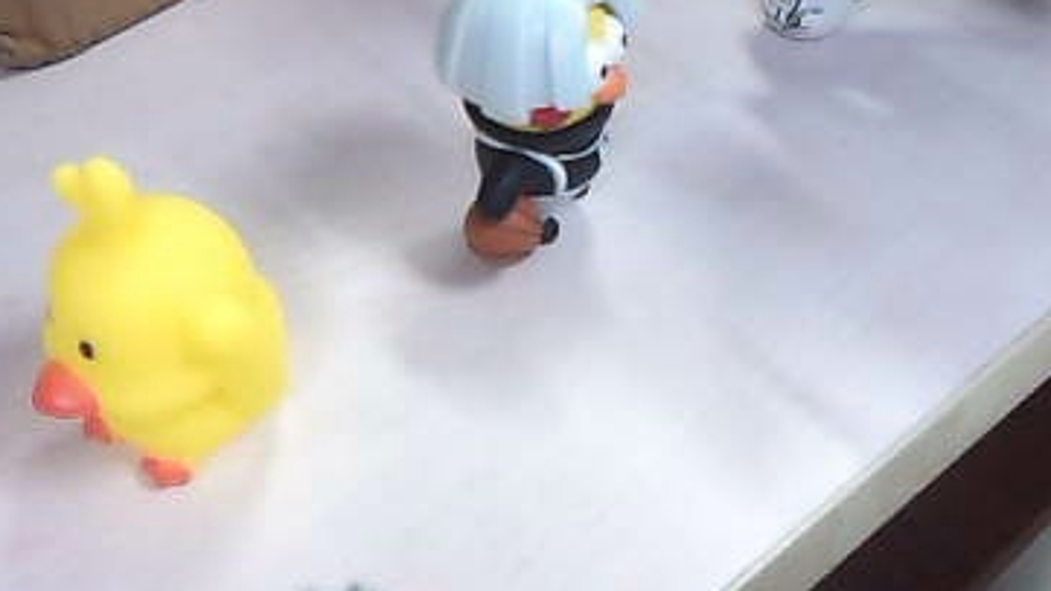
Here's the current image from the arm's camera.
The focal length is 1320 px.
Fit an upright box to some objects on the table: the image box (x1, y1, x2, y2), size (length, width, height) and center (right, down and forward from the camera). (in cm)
1. yellow chick toy: [32, 157, 288, 486], [4.0, 2.0, 6.0], [-6.2, 0.7, 22.5] cm

